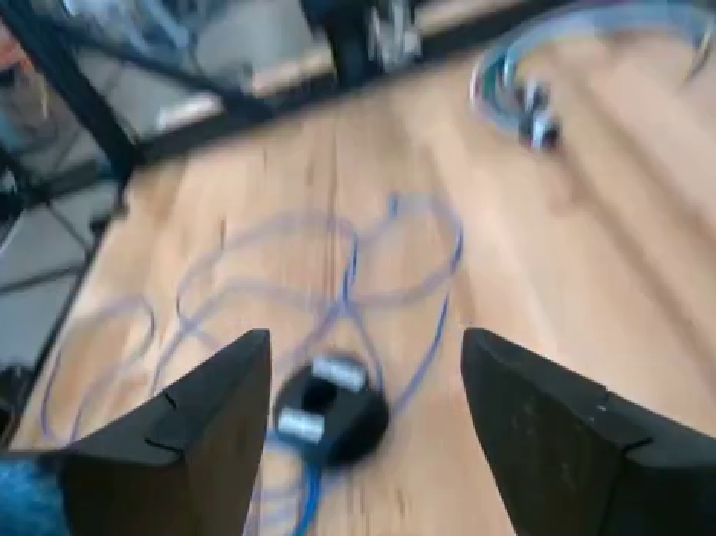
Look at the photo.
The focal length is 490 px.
To line the gripper up with the small black spool at 330,406, it should move 7 millimeters to the left and 130 millimeters down.
The approach depth from the fingertips to the small black spool at 330,406 is about 159 millimeters.
